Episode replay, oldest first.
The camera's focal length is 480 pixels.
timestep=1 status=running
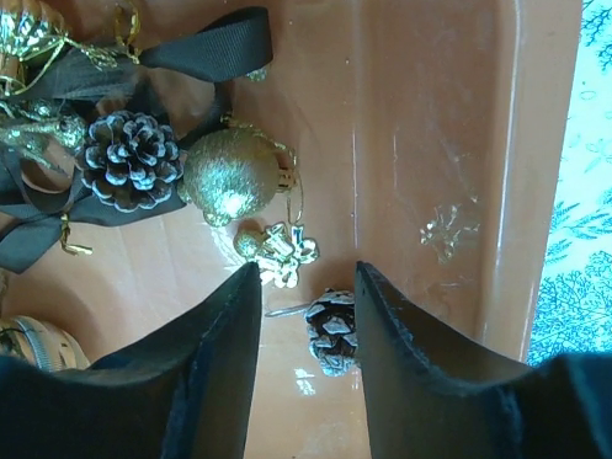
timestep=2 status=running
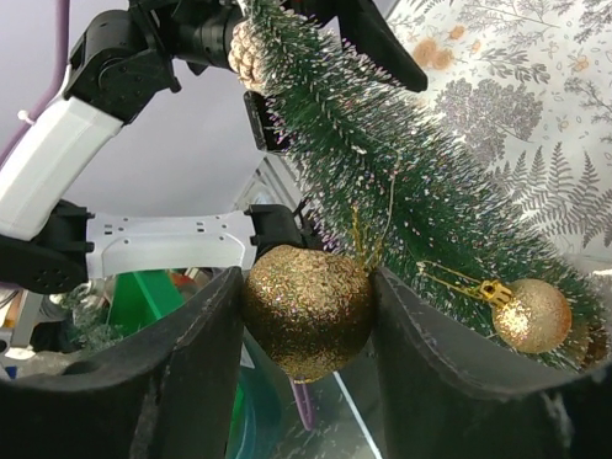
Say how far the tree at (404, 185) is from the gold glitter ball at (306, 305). roughly 4.7 inches
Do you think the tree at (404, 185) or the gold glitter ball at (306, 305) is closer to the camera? The gold glitter ball.
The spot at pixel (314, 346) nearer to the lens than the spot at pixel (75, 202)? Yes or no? Yes
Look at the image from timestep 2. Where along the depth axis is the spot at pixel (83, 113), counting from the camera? It's roughly 15.7 inches from the lens.
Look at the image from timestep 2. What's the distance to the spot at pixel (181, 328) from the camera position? It's 3.7 inches away.
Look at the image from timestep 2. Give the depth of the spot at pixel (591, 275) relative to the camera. It's about 16.9 inches away.
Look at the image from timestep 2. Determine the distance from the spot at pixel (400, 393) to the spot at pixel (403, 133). 6.1 inches
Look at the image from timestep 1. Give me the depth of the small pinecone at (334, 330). I'd estimate 9.3 inches.
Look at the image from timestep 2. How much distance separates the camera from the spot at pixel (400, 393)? 4.0 inches or so.
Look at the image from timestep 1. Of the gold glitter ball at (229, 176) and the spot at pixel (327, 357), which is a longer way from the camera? It's the spot at pixel (327, 357).
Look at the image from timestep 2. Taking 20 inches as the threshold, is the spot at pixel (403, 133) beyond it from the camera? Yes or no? No
